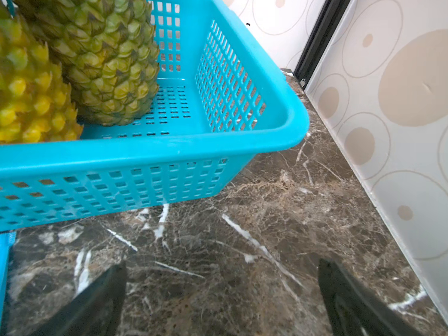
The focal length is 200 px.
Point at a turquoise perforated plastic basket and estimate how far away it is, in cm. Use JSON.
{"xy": [227, 111], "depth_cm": 20.6}
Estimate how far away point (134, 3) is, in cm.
16.5
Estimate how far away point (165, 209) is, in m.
0.185
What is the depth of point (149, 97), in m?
0.228
